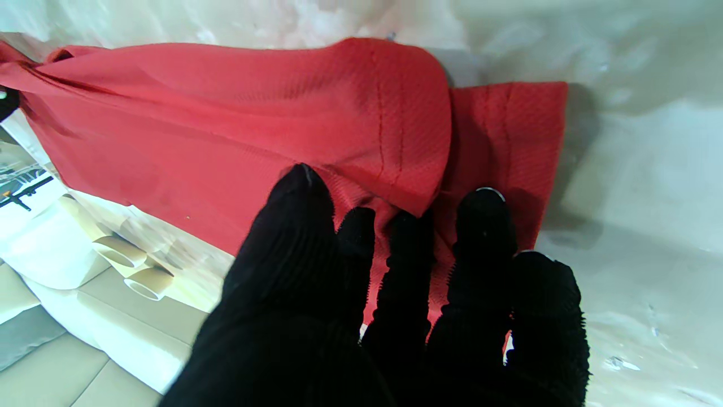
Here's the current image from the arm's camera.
(1) Work out how far the point at (464, 151) is from the point at (488, 127). In cm, please. Number only.
Solution: 1.2
(2) From where this photo was taken, how far away is the point at (587, 151) (cm)? Number only.
Solution: 9.0
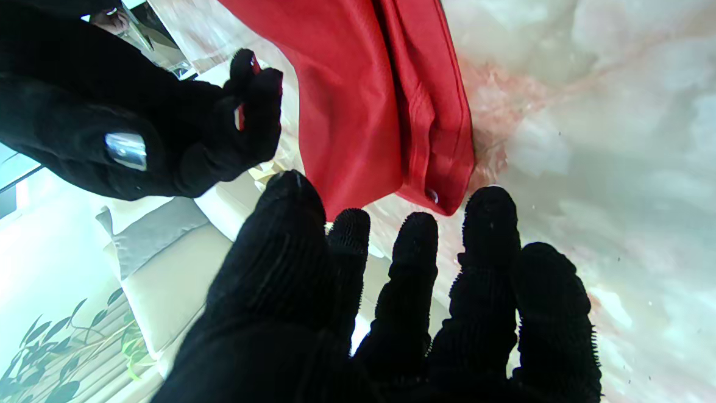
(3) Work out how far the point at (42, 260) is from the point at (396, 74). In cm, please. Number only.
Solution: 98.5
(4) From where this photo was taken, how far away is the point at (396, 74) (cm)? Number only.
Solution: 18.6
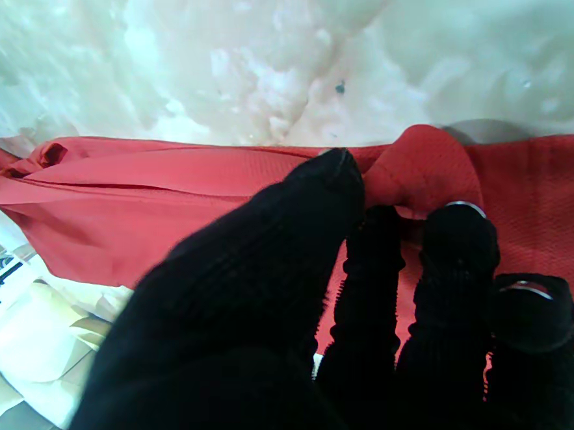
(5) Work out how far the point at (307, 113) is from the point at (186, 62). In cm, please. Number only.
Solution: 5.8
(6) From where this photo was taken, how far away is the point at (482, 151) (cm)? Number only.
Solution: 10.9
